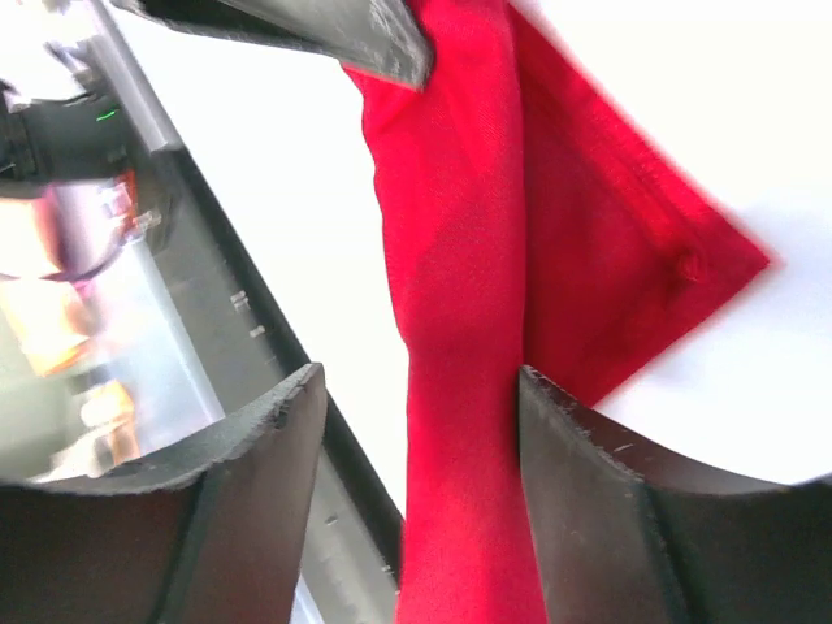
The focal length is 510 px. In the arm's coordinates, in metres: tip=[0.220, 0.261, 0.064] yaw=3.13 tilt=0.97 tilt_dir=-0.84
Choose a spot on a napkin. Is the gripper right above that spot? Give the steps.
Napkin: pixel (455, 325)
Spot straight below the gripper: (432, 367)
Gap right in the picture ≈ 0.005 m
Gap up in the picture ≈ 0.013 m
Picture right, in the arm's axes = (cos(yaw), sin(yaw)) = (cos(3.13), sin(3.13)) = (-1.000, 0.012)
Picture up, in the arm's axes = (-sin(yaw), cos(yaw)) = (-0.012, -1.000)
Move = gap right × picture right + gap up × picture up = 0.005 × (-1.000, 0.012) + 0.013 × (-0.012, -1.000) = (-0.005, -0.013) m
Goal = tip + move = (0.220, 0.261) + (-0.005, -0.013) = (0.215, 0.248) m
Length of the move = √((-0.005)² + (-0.013)²) = 0.014 m
Lined up (within 0.02 m)? 0.014 < 0.02, so yes
